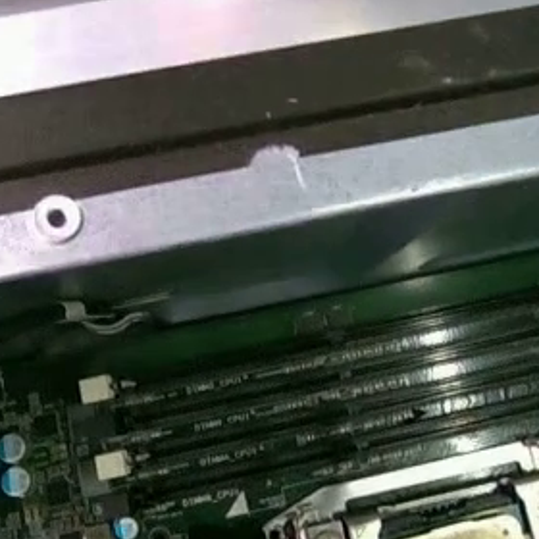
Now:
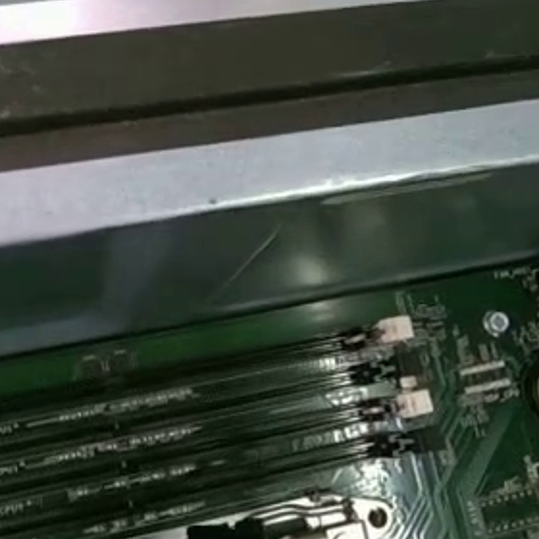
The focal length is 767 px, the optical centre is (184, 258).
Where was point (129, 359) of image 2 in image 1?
[346, 313]
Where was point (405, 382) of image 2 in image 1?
out of view
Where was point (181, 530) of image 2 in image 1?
[404, 472]
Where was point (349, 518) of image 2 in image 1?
out of view
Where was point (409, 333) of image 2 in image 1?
out of view
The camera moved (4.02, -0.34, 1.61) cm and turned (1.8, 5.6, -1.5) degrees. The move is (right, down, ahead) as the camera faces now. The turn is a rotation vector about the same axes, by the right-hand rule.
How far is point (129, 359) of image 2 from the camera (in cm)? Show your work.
In image 1: (346, 313)
Lens distortion: small
With the camera's turn undone = (346, 313) rotated by (-1.8, -5.6, 1.5) degrees = (268, 339)
Parallax in x = 268 - 129 = 139 px
Pixels from centre = 268 - 184 = 84 px
Depth = (focal length × move right - pixels from centre × move ahead) / parallax = (767 × 4.02 - 84 × 1.61) / 139 = (3083.34 - 135.24) / 139 = 2948.1 / 139 = 21.2 cm
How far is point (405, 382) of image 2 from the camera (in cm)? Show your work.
In image 1: out of view, so can't triangulate
Depth by eye ≈ 20.8 cm
